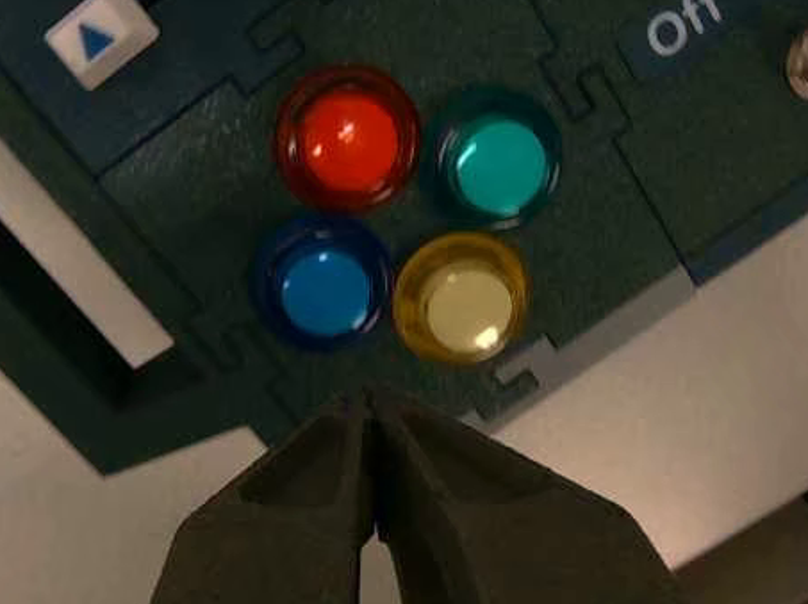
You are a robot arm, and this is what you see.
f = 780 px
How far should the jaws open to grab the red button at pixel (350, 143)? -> Around 1.2in
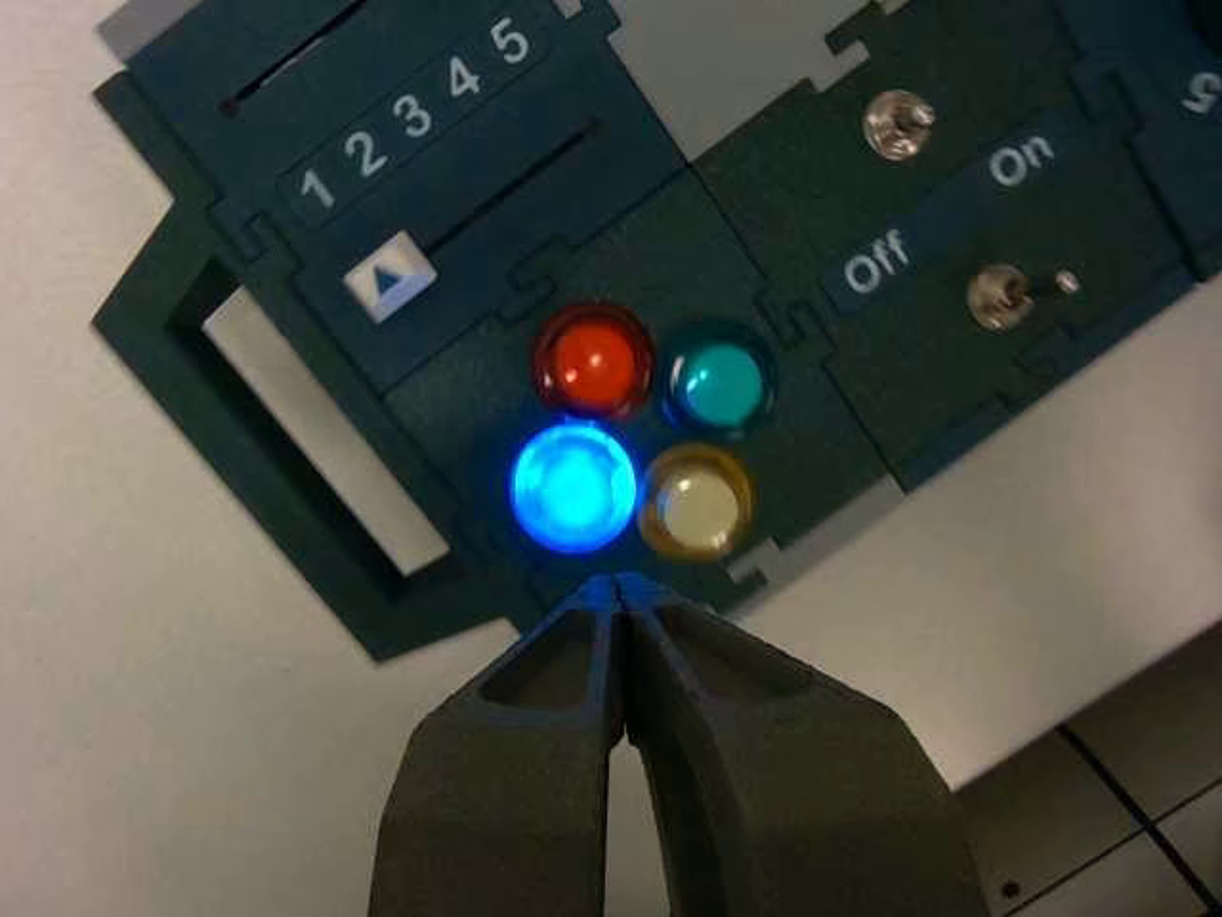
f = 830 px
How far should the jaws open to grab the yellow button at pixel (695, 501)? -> Around 1.1in
